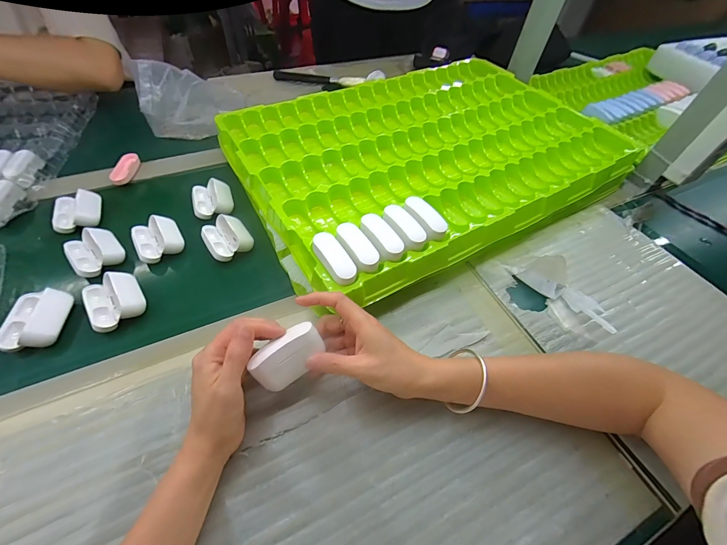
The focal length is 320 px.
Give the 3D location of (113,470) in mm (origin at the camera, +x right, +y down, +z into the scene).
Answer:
(-210, 167, 266)

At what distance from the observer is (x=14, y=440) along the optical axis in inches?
10.82

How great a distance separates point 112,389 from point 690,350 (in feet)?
2.045

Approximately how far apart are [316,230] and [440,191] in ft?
0.559

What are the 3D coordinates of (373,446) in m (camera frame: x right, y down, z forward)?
(0.009, 0.157, 0.284)

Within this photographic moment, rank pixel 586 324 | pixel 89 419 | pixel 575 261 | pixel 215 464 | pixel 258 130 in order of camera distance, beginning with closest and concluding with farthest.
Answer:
pixel 215 464 → pixel 89 419 → pixel 586 324 → pixel 575 261 → pixel 258 130

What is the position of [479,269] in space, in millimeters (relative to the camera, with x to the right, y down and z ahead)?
(154, -4, 422)

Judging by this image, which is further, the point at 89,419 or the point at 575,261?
the point at 575,261

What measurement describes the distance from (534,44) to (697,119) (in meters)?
0.338

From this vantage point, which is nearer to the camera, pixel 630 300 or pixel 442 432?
pixel 442 432

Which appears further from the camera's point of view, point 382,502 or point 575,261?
point 575,261

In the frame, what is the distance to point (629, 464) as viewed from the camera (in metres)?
0.291

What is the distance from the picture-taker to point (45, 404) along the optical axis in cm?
29.3

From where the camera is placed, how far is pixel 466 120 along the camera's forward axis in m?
0.561

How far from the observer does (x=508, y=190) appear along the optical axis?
0.463m

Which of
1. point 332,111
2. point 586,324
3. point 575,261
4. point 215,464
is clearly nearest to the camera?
point 215,464

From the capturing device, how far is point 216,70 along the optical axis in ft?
5.919

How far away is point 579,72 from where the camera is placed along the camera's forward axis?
0.827 m

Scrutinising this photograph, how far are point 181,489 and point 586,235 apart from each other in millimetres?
566

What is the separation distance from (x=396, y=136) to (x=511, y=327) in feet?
1.100

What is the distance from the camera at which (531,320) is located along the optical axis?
1.230 feet

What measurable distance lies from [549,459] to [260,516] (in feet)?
0.837

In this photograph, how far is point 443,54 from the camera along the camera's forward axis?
2.592 ft
